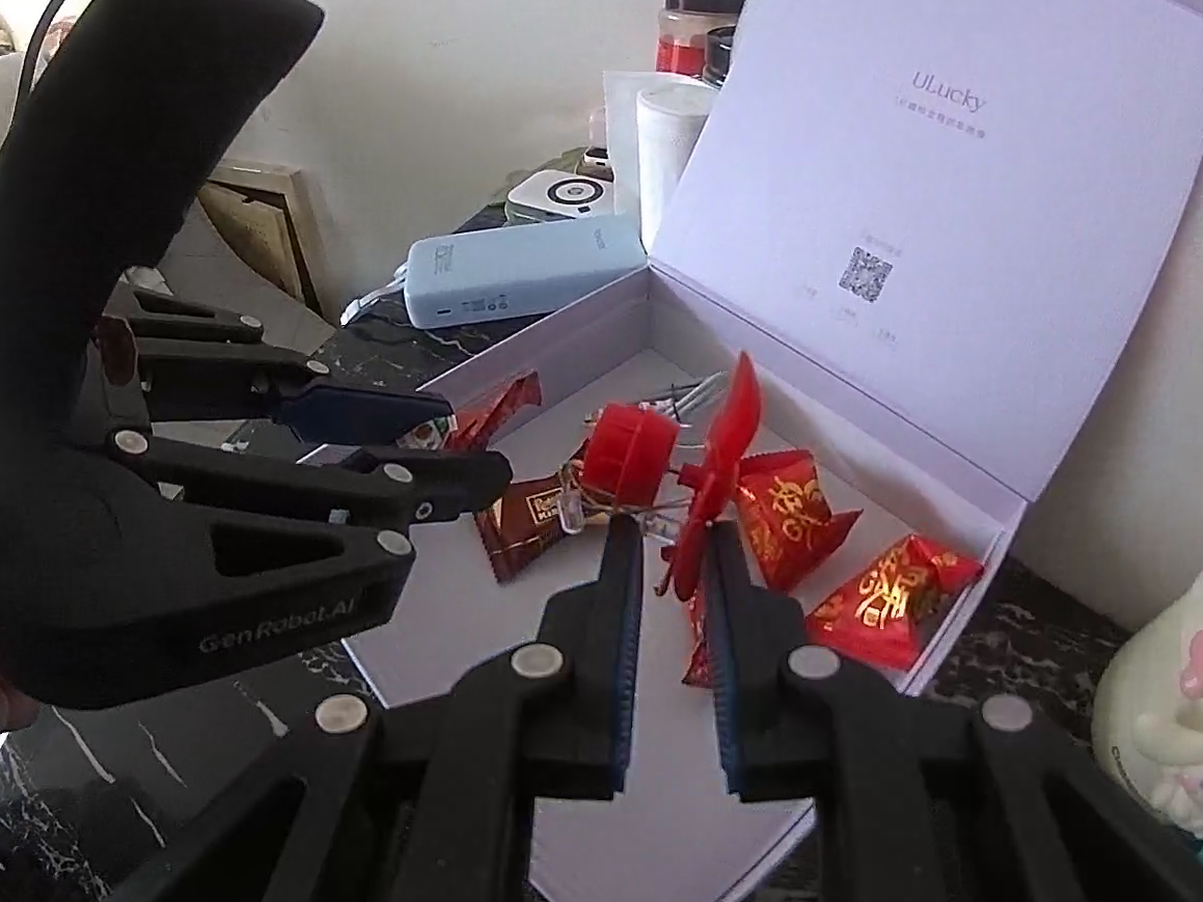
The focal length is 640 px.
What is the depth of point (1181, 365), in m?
0.196
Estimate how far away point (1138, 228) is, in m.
0.196
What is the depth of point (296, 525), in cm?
9.6
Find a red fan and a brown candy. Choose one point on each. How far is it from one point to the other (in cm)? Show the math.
Red fan: at (725, 471), depth ≈ 11.0 cm
Brown candy: at (532, 518), depth ≈ 26.6 cm
Gap in the image plane ≈ 8.2 cm
Depth gap = 26.6 - 11.0 = 15.6 cm
Total distance = sqrt(gap in the image plane^2 + depth gap^2) = sqrt(8.2^2 + 15.6^2) = 17.6 cm
